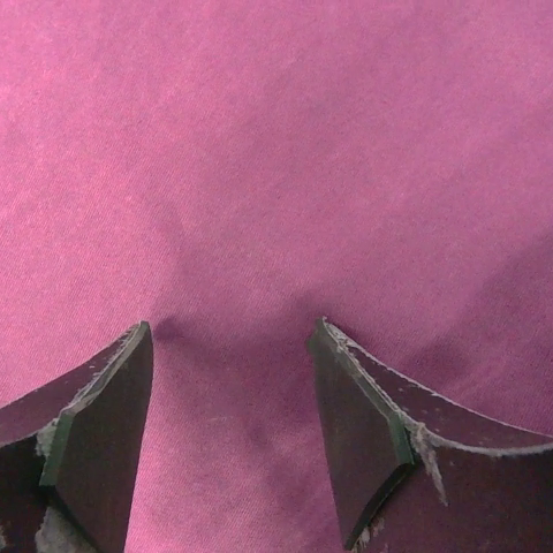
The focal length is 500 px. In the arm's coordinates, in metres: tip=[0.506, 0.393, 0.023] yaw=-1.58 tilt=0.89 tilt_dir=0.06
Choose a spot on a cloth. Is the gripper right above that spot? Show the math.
Cloth: at (224, 169)
Spot straight below the gripper: (232, 332)
Offset right in the image ≈ -0.002 m
Offset up in the image ≈ 0.050 m
Image right, in the arm's axes = (cos(yaw), sin(yaw)) = (cos(-1.58), sin(-1.58)) = (-0.009, -1.000)
Image up, in the arm's axes = (-sin(yaw), cos(yaw)) = (1.000, -0.009)
Move = offset right · image right + offset up · image up = -0.002 · (-0.009, -1.000) + 0.050 · (1.000, -0.009) = (0.050, 0.002) m
Target = tip + move = (0.506, 0.393) + (0.050, 0.002) = (0.556, 0.395) m
Length of the move = √(0.050² + 0.002²) = 0.050 m
Lined up (within 0.02 m)? 0.050 ≥ 0.02, so no
